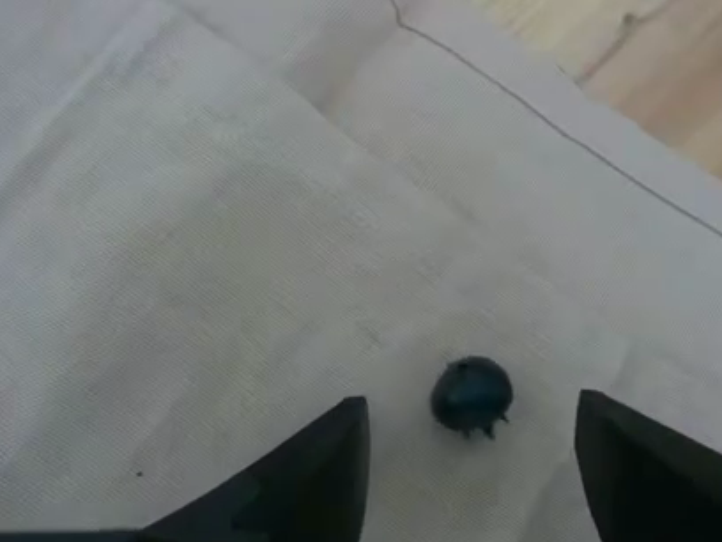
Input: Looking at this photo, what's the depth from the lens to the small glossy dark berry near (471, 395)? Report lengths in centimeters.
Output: 11.0
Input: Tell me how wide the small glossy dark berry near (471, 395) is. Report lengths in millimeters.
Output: 14
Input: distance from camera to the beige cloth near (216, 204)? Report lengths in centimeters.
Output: 11.1
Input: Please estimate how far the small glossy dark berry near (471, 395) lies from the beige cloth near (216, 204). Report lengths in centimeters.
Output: 6.1
